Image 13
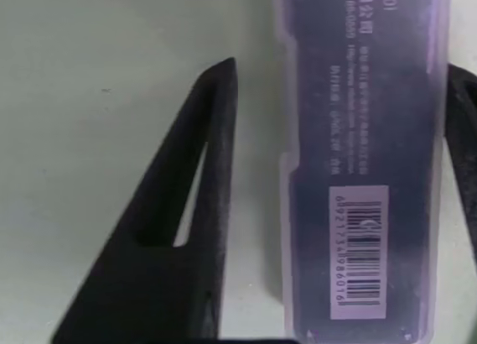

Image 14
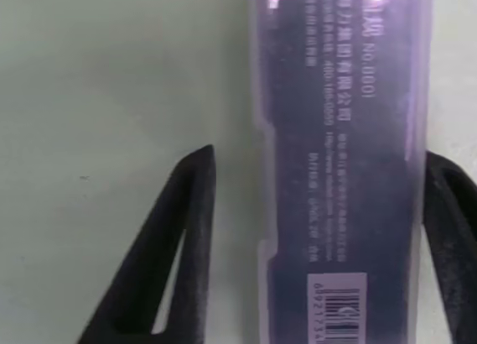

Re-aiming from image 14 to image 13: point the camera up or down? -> down
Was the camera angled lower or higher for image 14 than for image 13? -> higher
